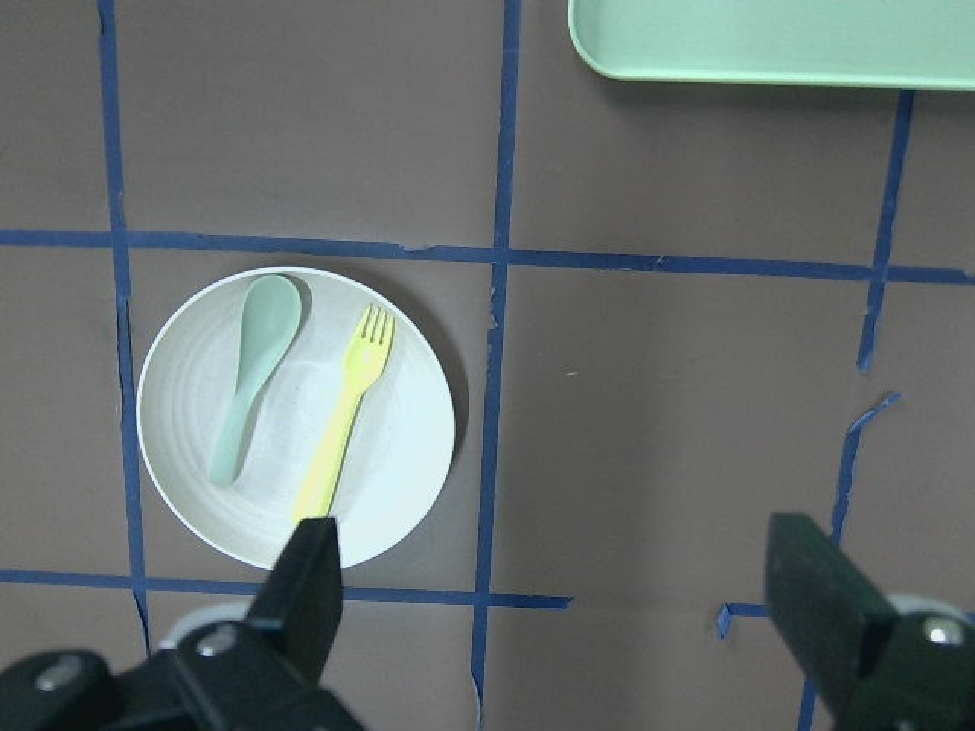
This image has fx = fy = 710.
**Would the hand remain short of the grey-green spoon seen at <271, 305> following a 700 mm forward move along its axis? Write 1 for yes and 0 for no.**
0

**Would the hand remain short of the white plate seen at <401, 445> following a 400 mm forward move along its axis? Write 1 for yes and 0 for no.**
0

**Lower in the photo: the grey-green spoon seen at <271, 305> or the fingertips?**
the fingertips

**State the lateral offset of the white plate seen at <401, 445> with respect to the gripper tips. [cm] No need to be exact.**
left: 8 cm

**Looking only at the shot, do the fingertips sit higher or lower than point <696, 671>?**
higher

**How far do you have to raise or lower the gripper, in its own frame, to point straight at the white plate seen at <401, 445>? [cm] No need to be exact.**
down: 8 cm

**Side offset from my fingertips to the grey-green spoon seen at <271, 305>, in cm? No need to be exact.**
left: 16 cm

